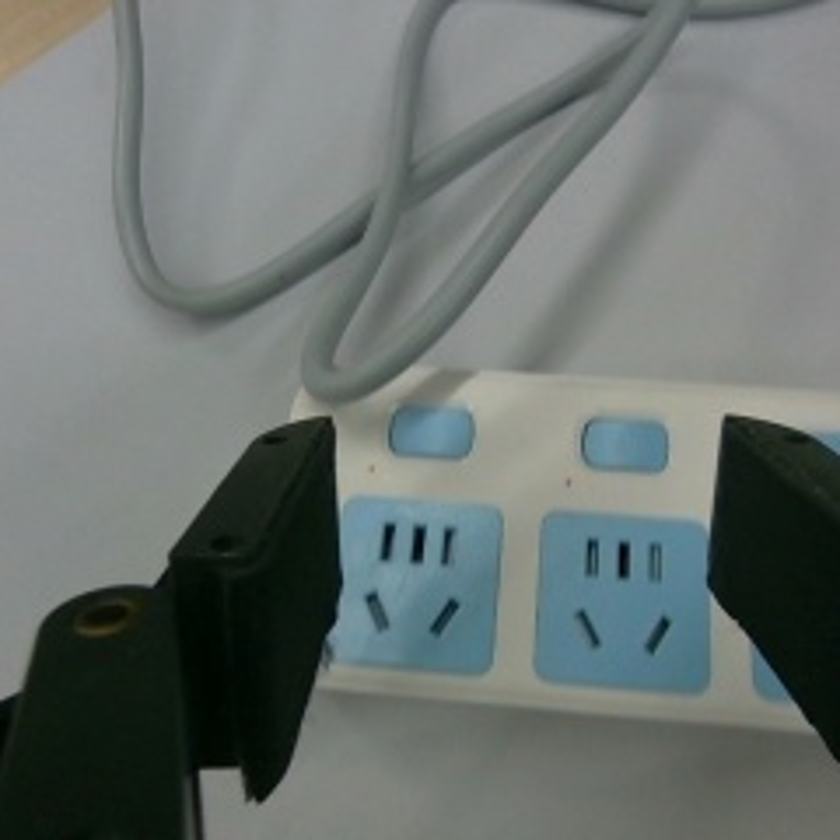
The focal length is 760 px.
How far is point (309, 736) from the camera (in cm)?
17.5
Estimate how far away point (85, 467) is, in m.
0.200
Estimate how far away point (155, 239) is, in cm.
22.3
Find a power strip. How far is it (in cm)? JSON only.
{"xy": [523, 481], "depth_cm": 16.4}
